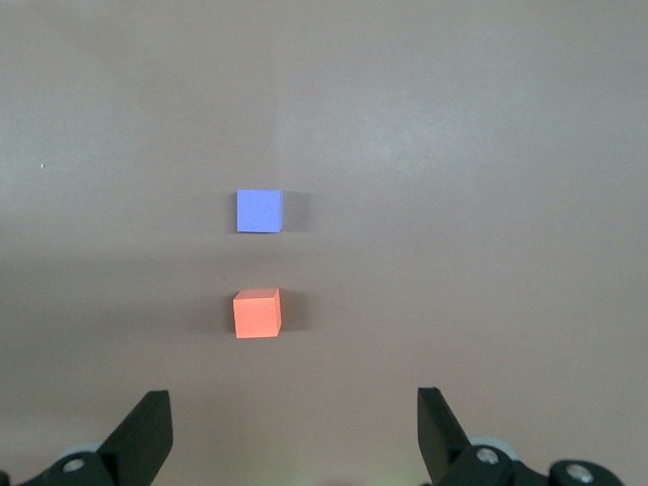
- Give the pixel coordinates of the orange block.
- (x=257, y=314)
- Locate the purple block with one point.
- (x=260, y=210)
